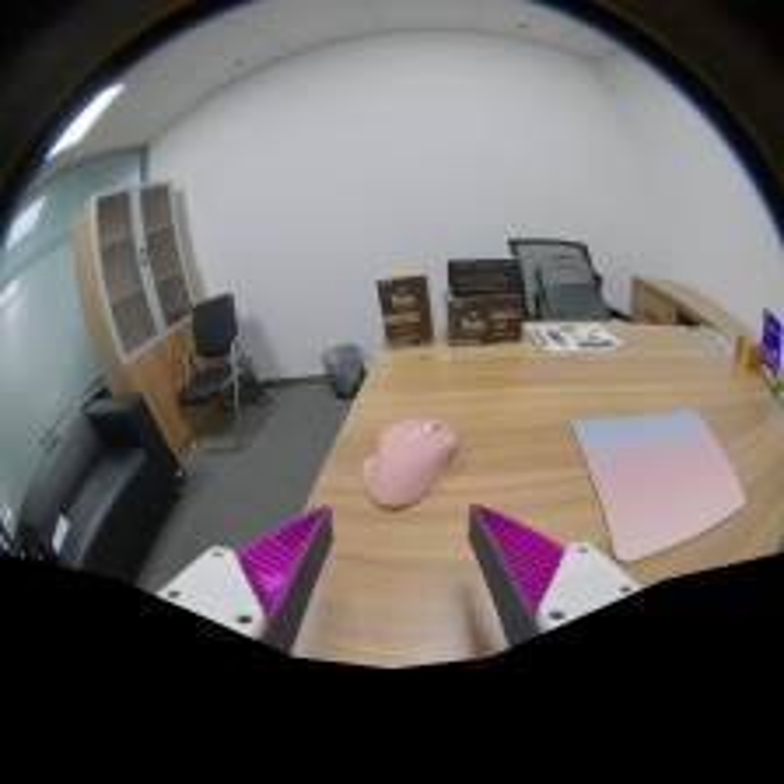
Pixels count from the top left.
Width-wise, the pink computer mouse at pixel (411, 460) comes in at 7.3 cm.
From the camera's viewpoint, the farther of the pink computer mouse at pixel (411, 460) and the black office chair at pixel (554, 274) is the black office chair.
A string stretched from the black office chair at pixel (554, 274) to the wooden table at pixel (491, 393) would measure 100.1 cm.
